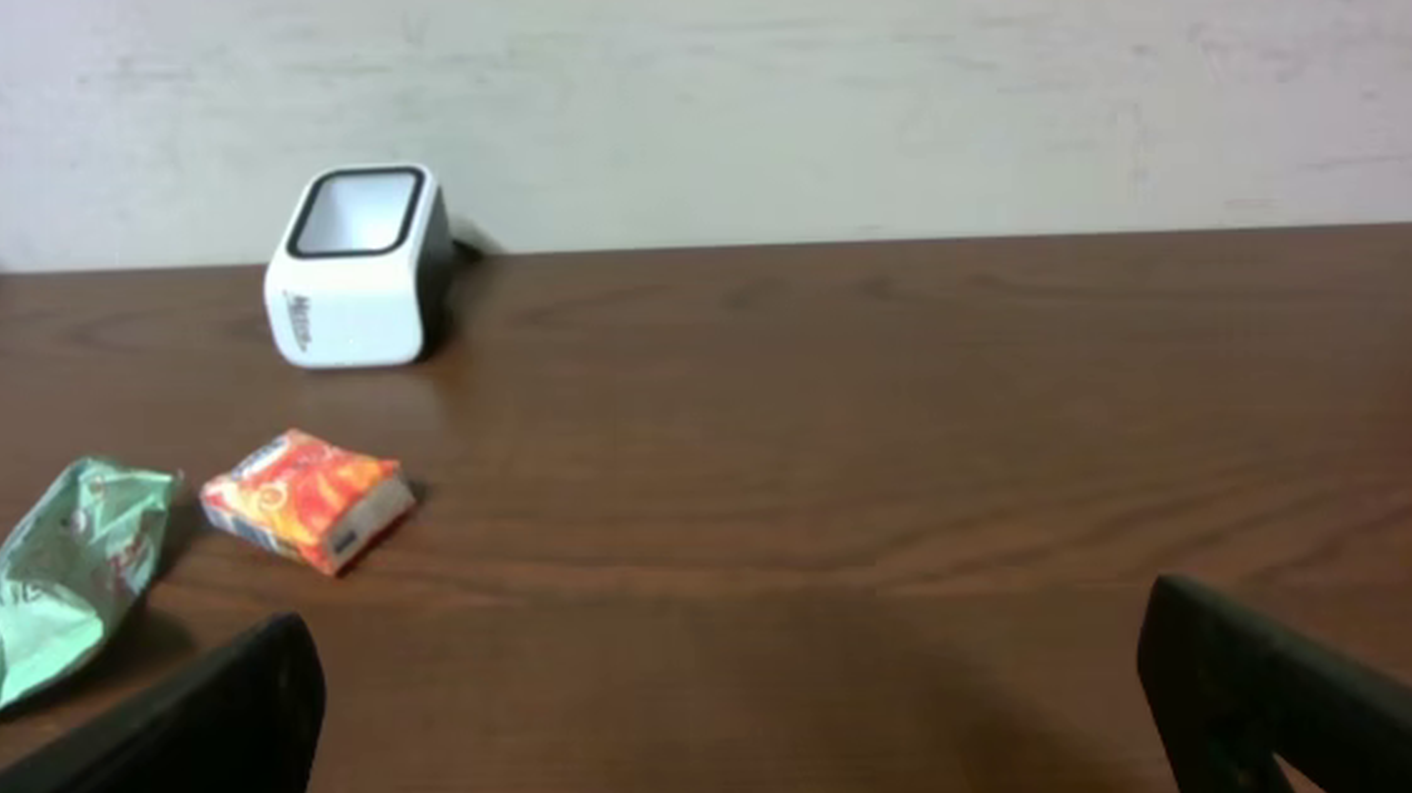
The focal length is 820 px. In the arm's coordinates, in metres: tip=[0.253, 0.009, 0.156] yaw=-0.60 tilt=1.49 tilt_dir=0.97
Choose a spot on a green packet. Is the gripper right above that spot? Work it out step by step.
Green packet: at (36, 587)
Where the gripper would land: below the picture
Offset right in the picture ≈ -0.236 m
Offset up in the picture ≈ 0.139 m
Picture right, in the arm's axes = (cos(yaw), sin(yaw)) = (cos(-0.60), sin(-0.60)) = (0.825, -0.565)
Picture up, in the arm's axes = (-sin(yaw), cos(yaw)) = (0.565, 0.825)
Move = offset right * picture right + offset up * picture up = -0.236 * (0.825, -0.565) + 0.139 * (0.565, 0.825) = (-0.116, 0.248) m
Goal = tip + move = (0.253, 0.009) + (-0.116, 0.248) = (0.137, 0.257) m
Distance to move = sqrt((-0.116)^2 + 0.248^2) = 0.274 m
Lined up (within 0.02 m)? 0.274 >= 0.02, so no
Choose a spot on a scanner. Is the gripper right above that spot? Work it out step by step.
Scanner: at (366, 265)
Where the gripper would land: below the picture
Offset right in the picture ≈ -0.197 m
Offset up in the picture ≈ 0.363 m
Picture right, in the arm's axes = (cos(yaw), sin(yaw)) = (cos(-0.60), sin(-0.60)) = (0.825, -0.565)
Picture up, in the arm's axes = (-sin(yaw), cos(yaw)) = (0.565, 0.825)
Move = offset right * picture right + offset up * picture up = -0.197 * (0.825, -0.565) + 0.363 * (0.565, 0.825) = (0.043, 0.411) m
Goal = tip + move = (0.253, 0.009) + (0.043, 0.411) = (0.296, 0.420) m
Distance to move = sqrt(0.043^2 + 0.411^2) = 0.413 m
Lined up (within 0.02 m)? 0.413 >= 0.02, so no
